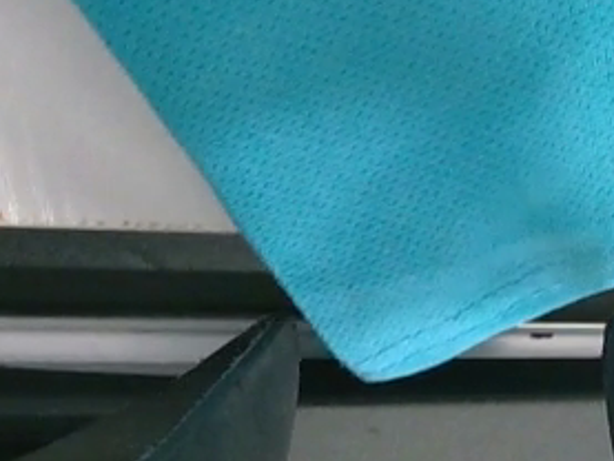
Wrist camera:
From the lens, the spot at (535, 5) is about 10.8 centimeters away.
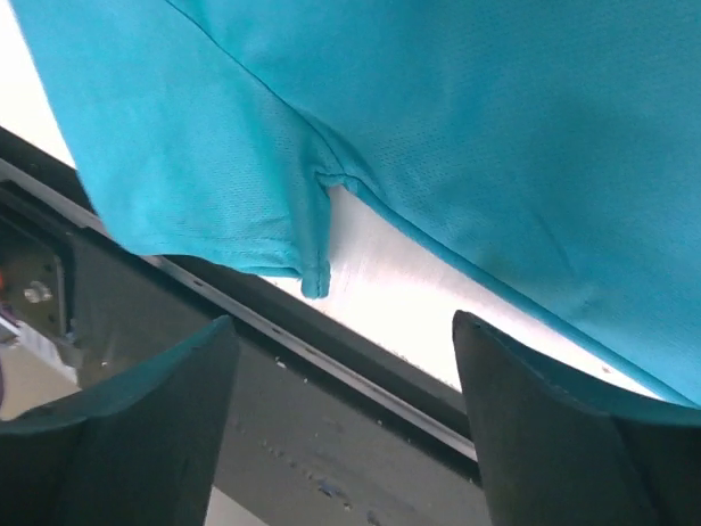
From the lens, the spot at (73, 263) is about 25.1 centimeters away.
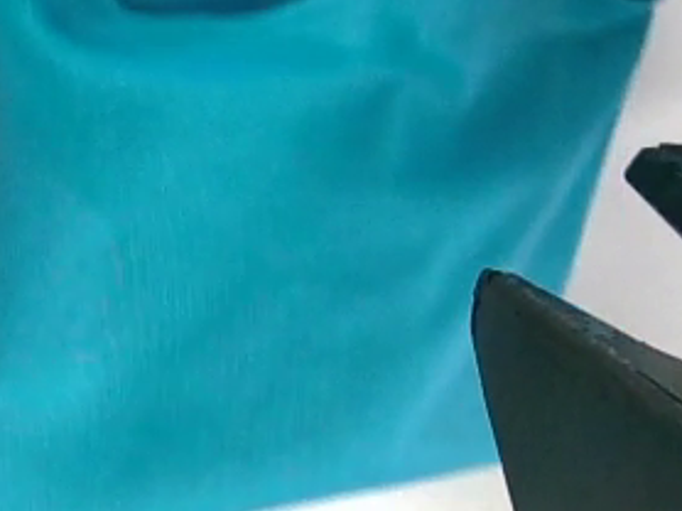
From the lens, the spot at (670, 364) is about 11.0 centimeters away.
